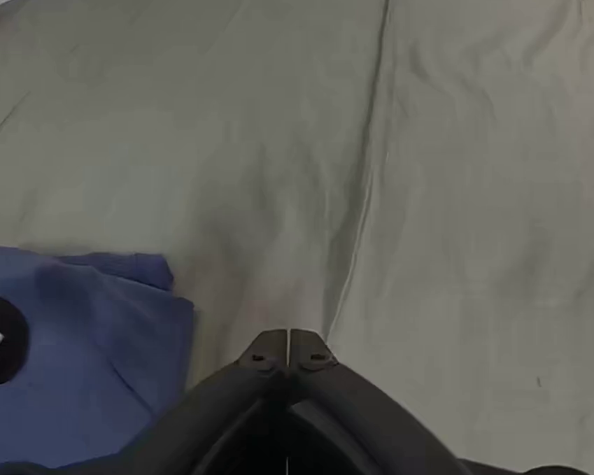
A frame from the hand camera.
| distance camera to the spot at pixel (480, 399) | 0.210m. |
| distance camera to the spot at pixel (512, 39) | 0.374m. |
| distance camera to the spot at pixel (140, 136) | 0.368m. |
| distance camera to the spot at pixel (130, 111) | 0.394m. |
| distance camera to the spot at pixel (434, 70) | 0.360m. |
